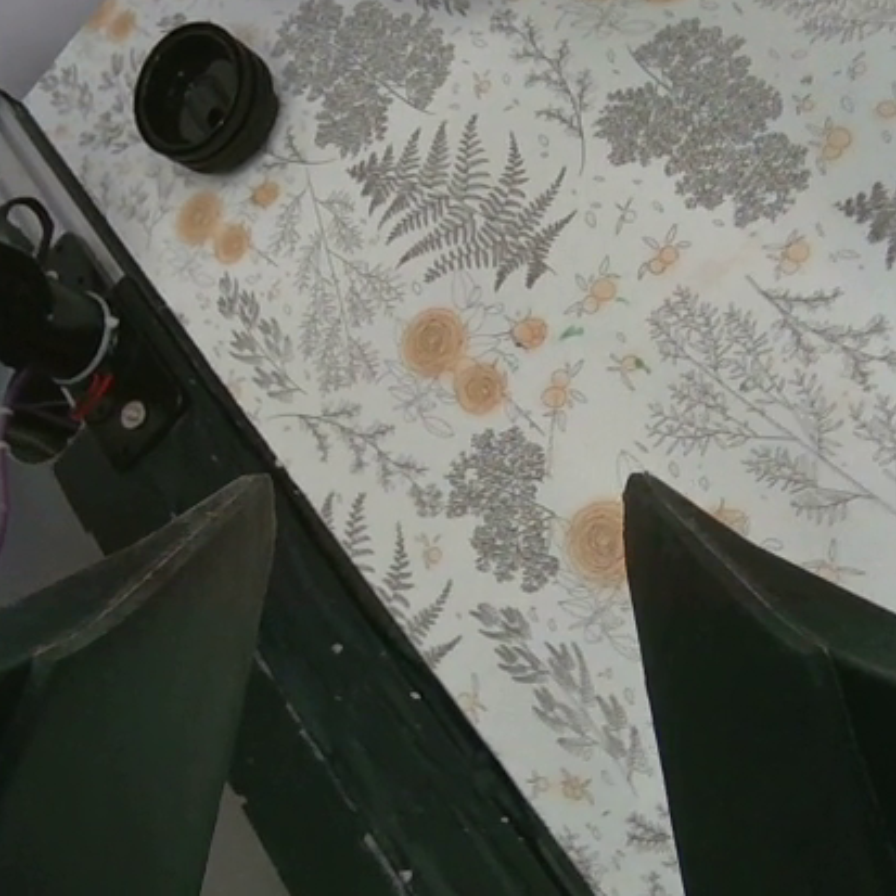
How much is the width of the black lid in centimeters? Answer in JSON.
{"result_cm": 9.4}
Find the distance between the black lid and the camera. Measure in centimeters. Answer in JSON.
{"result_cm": 56.4}
